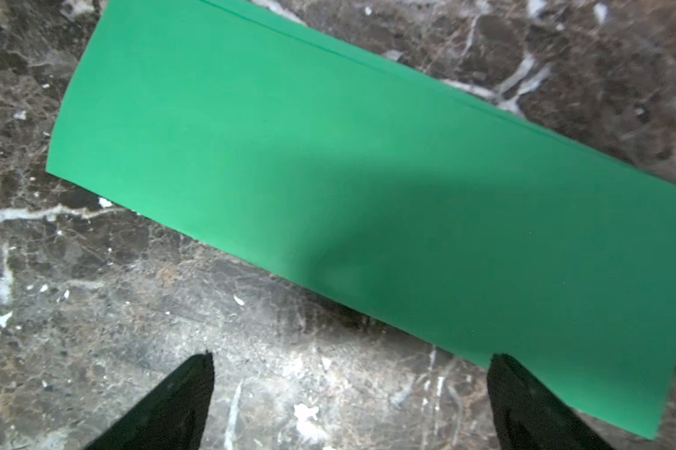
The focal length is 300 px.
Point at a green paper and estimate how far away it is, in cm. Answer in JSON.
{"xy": [276, 141], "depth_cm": 14.5}
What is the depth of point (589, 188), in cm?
14.0
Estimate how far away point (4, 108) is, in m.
0.149
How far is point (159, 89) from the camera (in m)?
0.146
